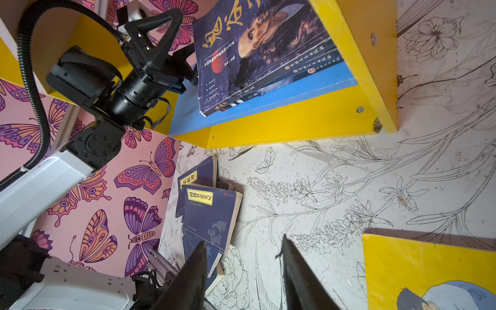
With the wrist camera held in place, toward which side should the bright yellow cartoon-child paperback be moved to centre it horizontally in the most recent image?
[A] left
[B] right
A
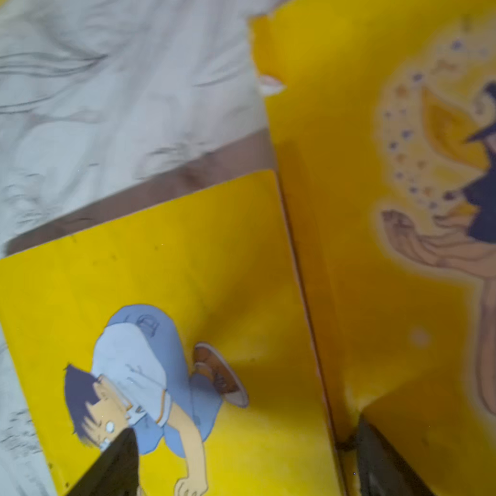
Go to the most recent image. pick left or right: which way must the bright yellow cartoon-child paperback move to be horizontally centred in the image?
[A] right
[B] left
A
